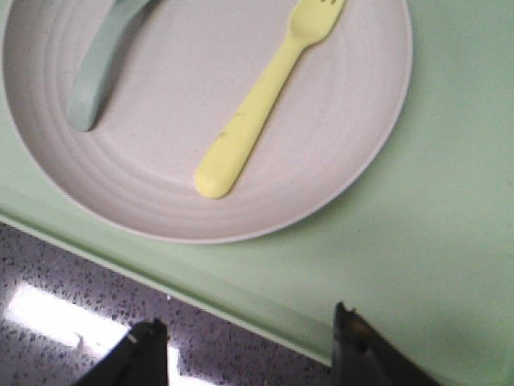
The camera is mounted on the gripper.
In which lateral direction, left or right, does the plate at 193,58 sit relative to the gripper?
left
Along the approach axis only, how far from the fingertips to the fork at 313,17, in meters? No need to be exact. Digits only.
0.22
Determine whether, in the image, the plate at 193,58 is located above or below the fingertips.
Above
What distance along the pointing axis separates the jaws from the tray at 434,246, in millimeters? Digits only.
149
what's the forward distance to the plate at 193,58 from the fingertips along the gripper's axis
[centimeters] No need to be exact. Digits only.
21
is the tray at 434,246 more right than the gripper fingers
Yes
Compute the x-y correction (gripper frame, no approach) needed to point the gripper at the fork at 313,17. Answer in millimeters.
41 right, 85 up
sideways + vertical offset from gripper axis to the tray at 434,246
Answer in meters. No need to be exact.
0.10 right, 0.04 down
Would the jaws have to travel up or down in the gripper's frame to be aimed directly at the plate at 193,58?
up
